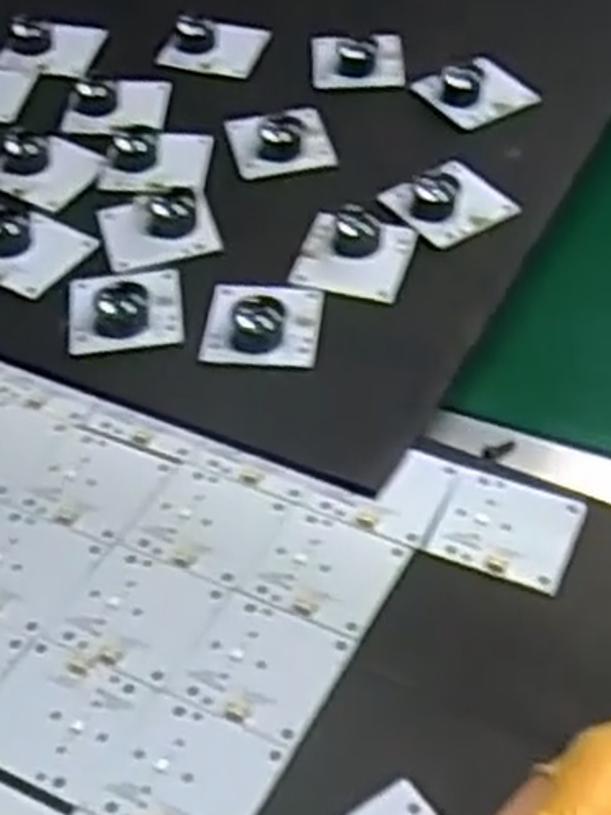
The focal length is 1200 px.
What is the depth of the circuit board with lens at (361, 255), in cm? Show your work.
Edges: (305, 236), (405, 274)
Real size ≈ 4.6 cm
Size in pixels = √((405 - 305)² + (274 - 236)²) = 107 px
Distance = focal length · real size / size in pixels = 1200 · 4.6 / 107 = 51.6 cm
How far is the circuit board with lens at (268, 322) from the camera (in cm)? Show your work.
Edges: (204, 328), (320, 328)
Real size ≈ 4.8 cm
Size in pixels = 320 - 204 = 116 px
Distance = focal length · real size / size in pixels = 1200 · 4.8 / 116 = 49.7 cm
